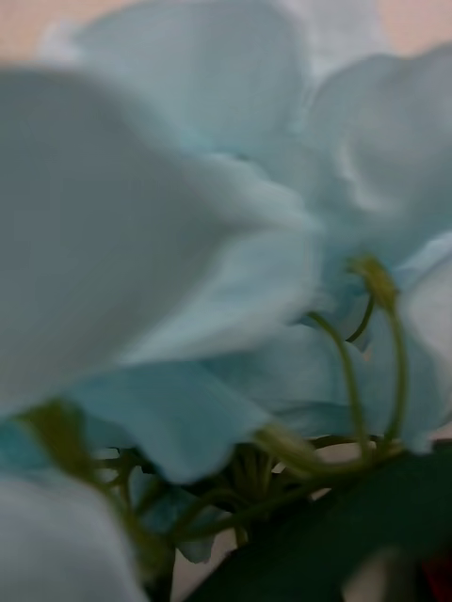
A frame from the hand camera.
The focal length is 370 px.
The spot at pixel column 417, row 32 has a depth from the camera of 15.4 centimetres.
